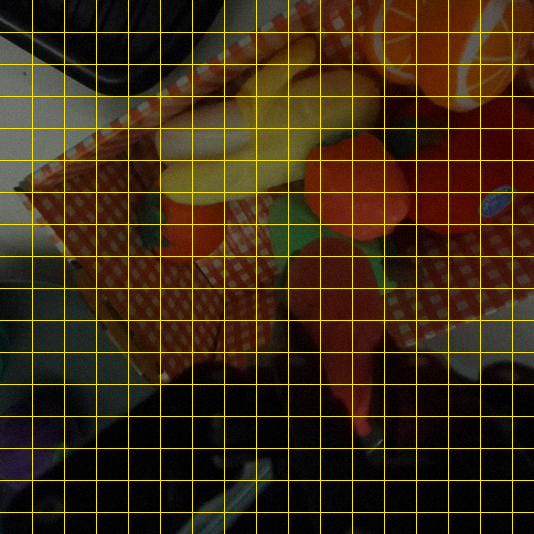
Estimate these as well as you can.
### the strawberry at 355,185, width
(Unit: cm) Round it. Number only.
5

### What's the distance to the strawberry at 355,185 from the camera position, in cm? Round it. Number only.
26

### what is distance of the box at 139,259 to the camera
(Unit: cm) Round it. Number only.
33

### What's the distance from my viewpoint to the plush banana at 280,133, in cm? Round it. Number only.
29

